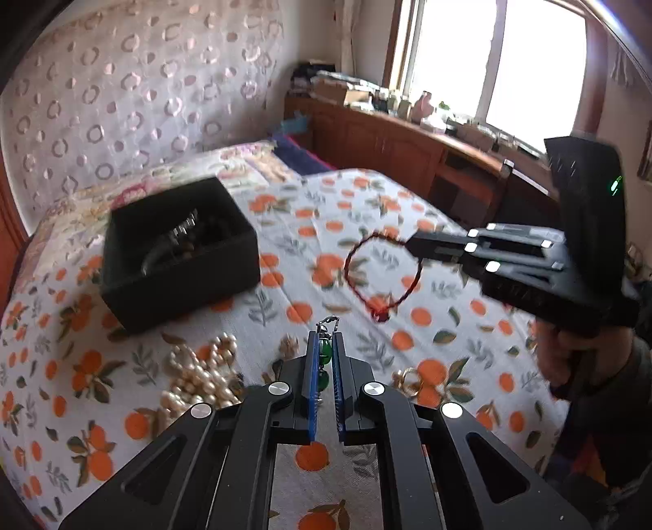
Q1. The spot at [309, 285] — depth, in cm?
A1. 22.3

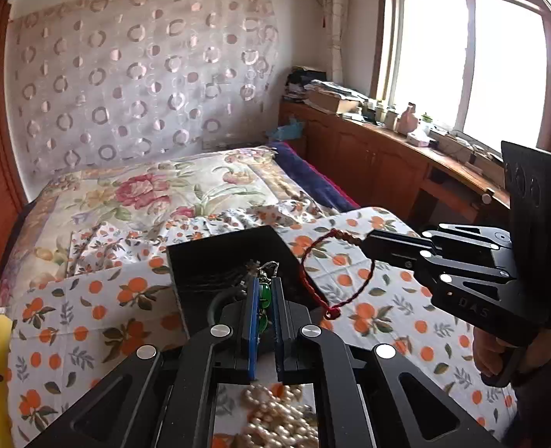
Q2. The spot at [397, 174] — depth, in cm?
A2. 128.5

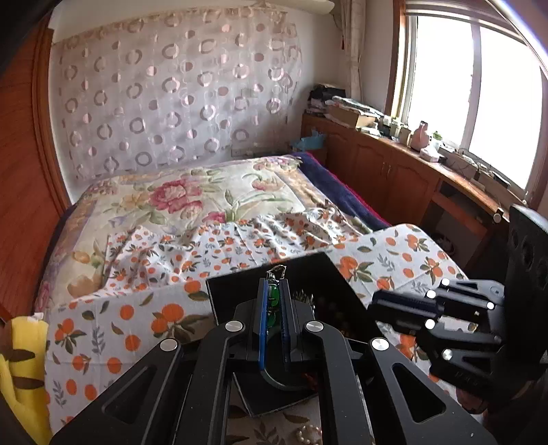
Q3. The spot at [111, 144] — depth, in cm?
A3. 131.9

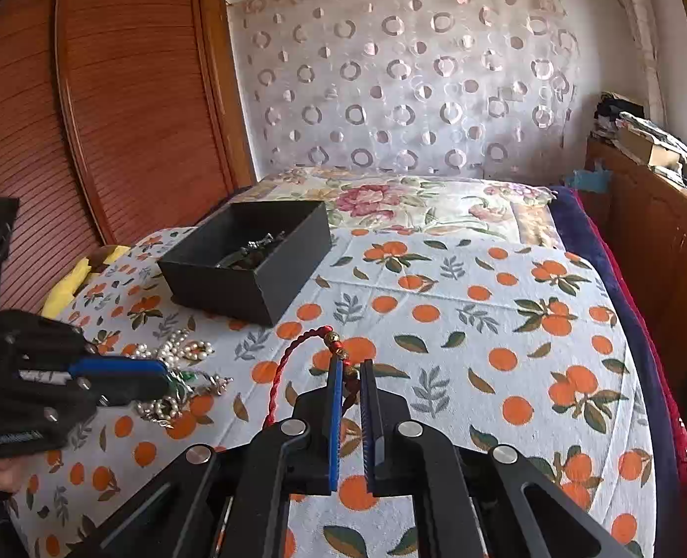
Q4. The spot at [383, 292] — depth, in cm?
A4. 26.0

